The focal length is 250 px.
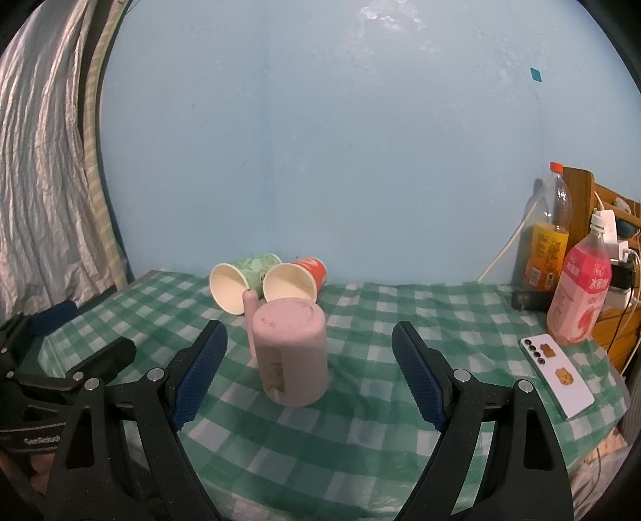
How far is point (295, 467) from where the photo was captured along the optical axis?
6.07 inches

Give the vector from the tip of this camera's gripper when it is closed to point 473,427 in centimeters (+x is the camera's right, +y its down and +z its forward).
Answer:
(4.4, 1.0, -8.3)

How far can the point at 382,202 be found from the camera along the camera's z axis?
41.7 centimetres

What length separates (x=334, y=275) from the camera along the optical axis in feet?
1.585

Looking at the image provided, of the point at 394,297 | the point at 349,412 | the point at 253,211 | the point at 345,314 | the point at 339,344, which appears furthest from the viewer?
the point at 253,211

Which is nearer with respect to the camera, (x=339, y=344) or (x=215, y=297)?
(x=339, y=344)

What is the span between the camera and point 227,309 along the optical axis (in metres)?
0.394

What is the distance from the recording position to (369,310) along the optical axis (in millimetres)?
384

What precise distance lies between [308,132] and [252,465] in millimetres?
473

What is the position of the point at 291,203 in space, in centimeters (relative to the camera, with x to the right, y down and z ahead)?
(-3.7, -10.6, 45.3)

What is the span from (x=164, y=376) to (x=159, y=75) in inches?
26.60

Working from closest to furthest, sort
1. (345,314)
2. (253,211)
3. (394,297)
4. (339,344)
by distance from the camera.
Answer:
(339,344) → (345,314) → (394,297) → (253,211)

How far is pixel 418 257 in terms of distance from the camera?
43.7cm

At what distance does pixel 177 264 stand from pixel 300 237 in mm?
337

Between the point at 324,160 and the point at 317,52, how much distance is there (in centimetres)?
21.8

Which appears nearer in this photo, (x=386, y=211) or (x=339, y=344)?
(x=339, y=344)

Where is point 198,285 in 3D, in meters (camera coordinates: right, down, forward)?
(-0.241, 0.052, 0.490)

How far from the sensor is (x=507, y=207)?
359 mm

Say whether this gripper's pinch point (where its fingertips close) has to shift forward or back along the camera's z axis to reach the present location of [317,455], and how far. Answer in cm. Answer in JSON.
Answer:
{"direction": "forward", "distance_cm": 3.7}

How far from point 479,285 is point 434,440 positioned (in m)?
0.346

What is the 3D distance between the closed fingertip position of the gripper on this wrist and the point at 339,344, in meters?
0.201

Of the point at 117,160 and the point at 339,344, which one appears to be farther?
the point at 117,160

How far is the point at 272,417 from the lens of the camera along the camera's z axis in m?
0.207

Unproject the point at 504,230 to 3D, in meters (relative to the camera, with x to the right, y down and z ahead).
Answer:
(0.381, -0.060, 0.376)

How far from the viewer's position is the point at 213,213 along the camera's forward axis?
0.492 meters

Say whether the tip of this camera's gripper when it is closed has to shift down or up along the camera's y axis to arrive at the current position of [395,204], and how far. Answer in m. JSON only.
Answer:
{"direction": "up", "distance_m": 0.136}

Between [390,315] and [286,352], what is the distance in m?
0.225
